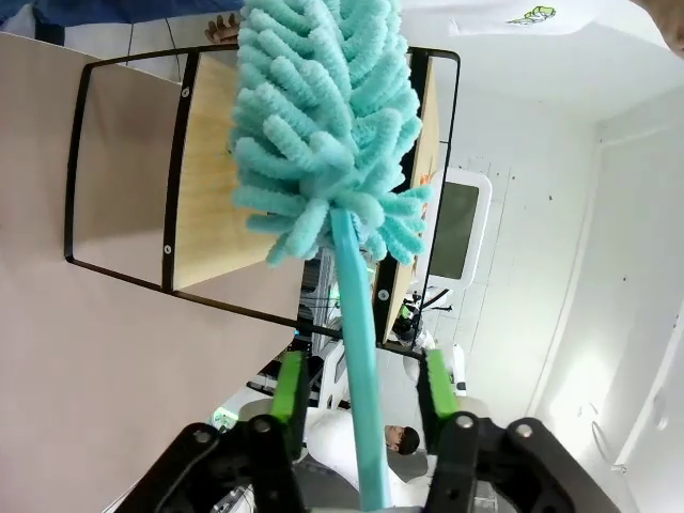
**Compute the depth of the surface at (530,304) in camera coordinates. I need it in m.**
~3.386 meters

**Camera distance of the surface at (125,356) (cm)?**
~46.0 centimeters

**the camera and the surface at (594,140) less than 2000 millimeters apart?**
No

